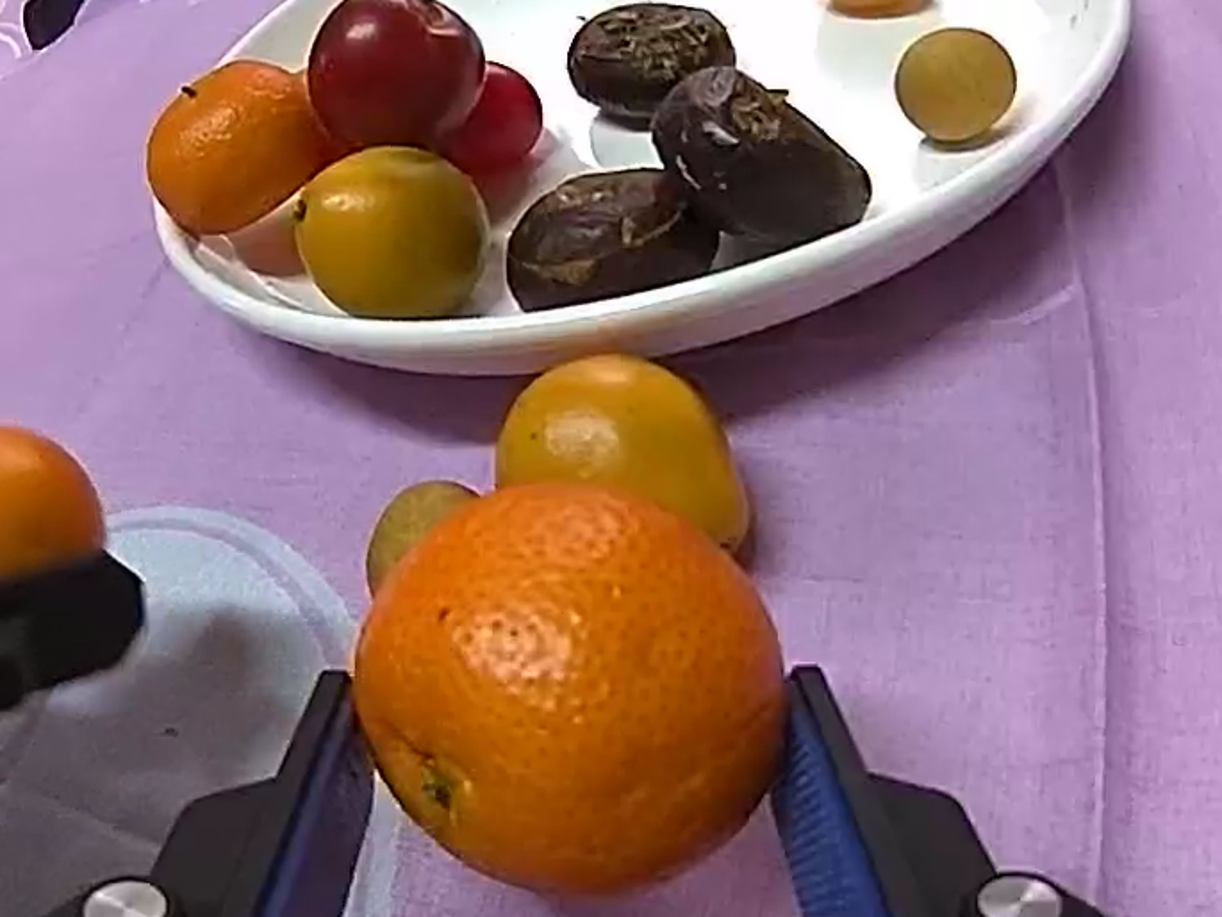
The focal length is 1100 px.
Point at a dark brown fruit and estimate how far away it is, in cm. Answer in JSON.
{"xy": [596, 234], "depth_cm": 20.2}
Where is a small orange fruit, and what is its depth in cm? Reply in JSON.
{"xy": [568, 669], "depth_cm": 10.0}
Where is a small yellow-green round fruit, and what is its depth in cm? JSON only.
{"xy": [953, 81], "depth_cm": 21.8}
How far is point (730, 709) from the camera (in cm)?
10.4
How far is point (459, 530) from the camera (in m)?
0.12
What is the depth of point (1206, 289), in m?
0.18
